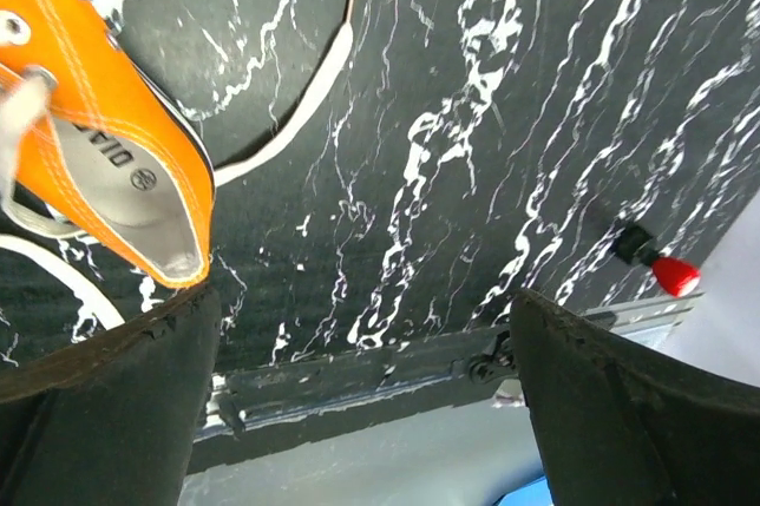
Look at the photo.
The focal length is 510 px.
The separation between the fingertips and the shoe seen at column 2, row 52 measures 13.3 centimetres.
